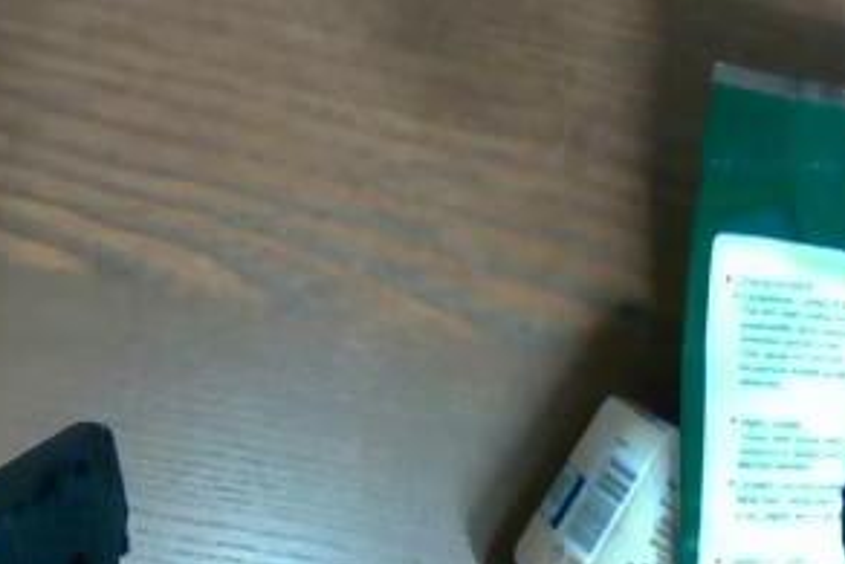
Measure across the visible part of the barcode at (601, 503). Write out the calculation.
Real size ≈ 2.7 cm
Edge pixels: (576, 549), (624, 463)
Size in pixels = sqrt((624 - 576)^2 + (549 - 463)^2) = 98 px
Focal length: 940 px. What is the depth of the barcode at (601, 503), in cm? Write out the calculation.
Distance from the camera = focal length * real size / size in pixels = 940 * 2.7 / 98 = 25.9 cm
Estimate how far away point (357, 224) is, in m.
0.320
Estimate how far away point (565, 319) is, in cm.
32.1
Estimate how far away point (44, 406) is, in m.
0.305
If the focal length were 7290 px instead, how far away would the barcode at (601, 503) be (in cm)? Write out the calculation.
Distance from the camera = focal length * real size / size in pixels = 7290 * 2.7 / 98 = 200.8 cm
